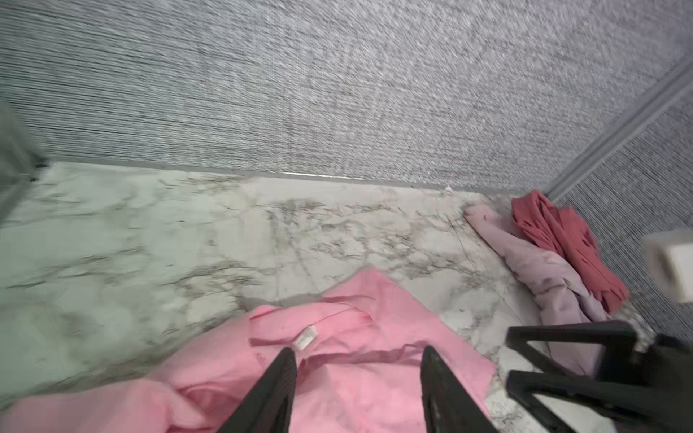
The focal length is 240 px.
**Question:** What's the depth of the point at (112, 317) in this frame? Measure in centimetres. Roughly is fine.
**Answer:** 29 centimetres

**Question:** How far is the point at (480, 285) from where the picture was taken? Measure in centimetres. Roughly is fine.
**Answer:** 46 centimetres

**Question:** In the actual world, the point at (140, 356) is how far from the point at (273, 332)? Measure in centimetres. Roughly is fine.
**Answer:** 15 centimetres

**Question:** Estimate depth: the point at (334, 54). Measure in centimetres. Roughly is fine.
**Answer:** 39 centimetres

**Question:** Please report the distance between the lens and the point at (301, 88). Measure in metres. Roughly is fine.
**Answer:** 0.42 metres

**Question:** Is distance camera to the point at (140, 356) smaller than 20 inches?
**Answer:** yep

